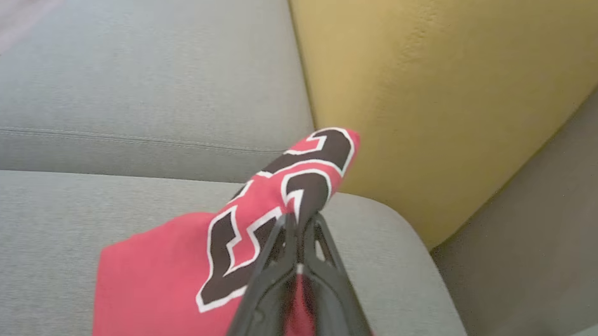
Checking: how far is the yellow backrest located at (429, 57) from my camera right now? roughly 363 mm
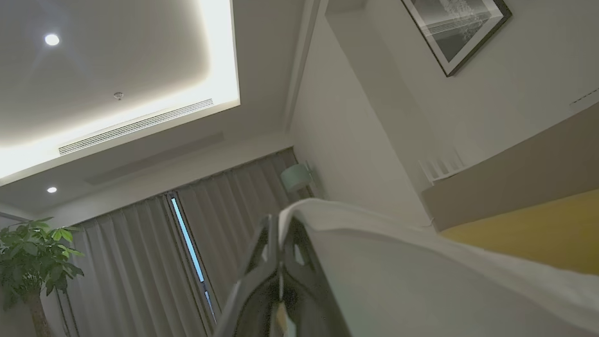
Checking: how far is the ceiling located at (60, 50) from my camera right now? roughly 1885 mm
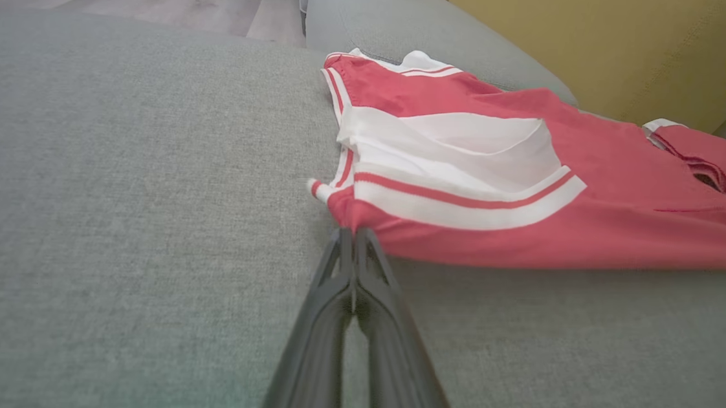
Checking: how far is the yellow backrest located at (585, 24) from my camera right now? roughly 763 mm
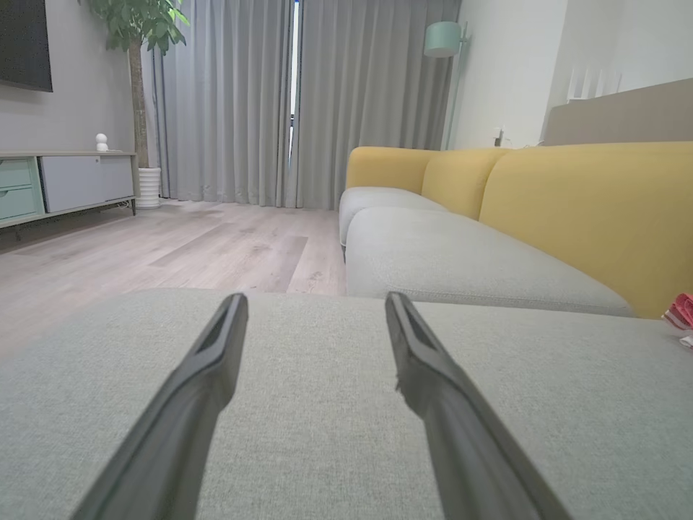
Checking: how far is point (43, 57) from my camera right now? roughly 2003 mm
